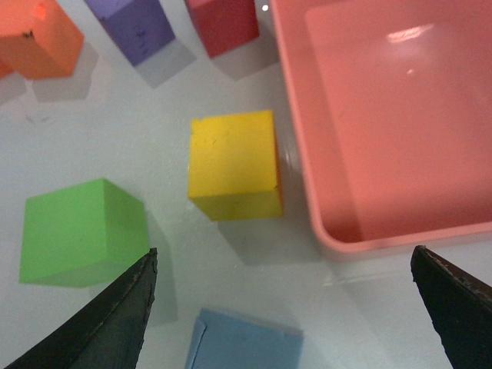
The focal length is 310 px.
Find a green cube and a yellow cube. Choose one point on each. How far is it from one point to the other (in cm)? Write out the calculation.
Green cube: at (81, 230), depth: about 20.5 cm
Yellow cube: at (233, 163), depth: about 20.7 cm
Offset in the image plane: about 11.2 cm
Depth offset = 20.7 - 20.5 = 0.2 cm
Total distance = sqrt(offset in the image plane^2 + depth offset^2) = sqrt(11.2^2 + 0.2^2) = 11.2 cm
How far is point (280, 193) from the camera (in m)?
0.227
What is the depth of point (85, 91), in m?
0.341
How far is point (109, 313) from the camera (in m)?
0.072
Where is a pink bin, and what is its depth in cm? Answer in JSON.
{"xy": [310, 192], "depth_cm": 14.6}
